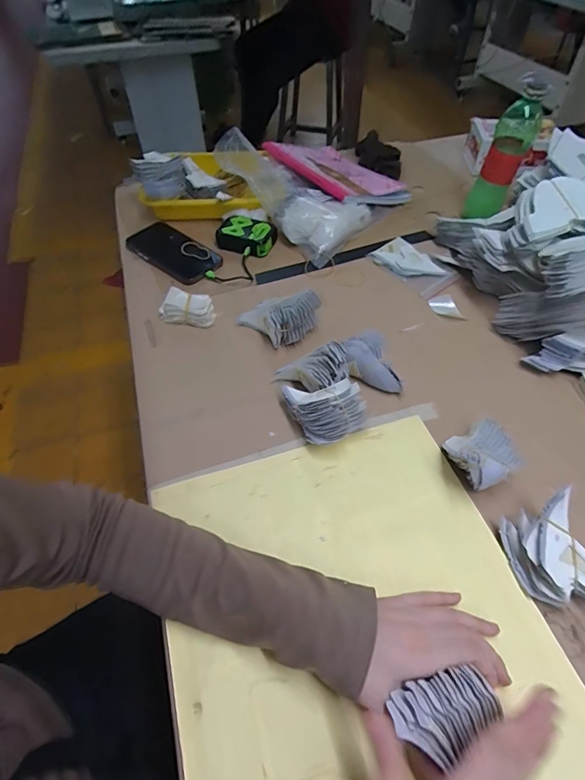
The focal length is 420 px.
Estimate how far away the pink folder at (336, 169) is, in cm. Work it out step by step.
Edge pixels: (271, 141), (397, 204)
Actual size ≈ 26.5 cm
Size in the image = sqrt((397 - 271)^2 + (204 - 141)^2) = 141 px
Depth = focal length * actual size / size in the image = 420 * 26.5 / 141 = 78.9 cm
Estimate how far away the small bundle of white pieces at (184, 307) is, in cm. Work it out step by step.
Edge pixels: (162, 302), (216, 316)
Actual size ≈ 7.8 cm
Size in the image = sqrt((216 - 162)^2 + (316 - 302)^2) = 56 px
Depth = focal length * actual size / size in the image = 420 * 7.8 / 56 = 58.5 cm
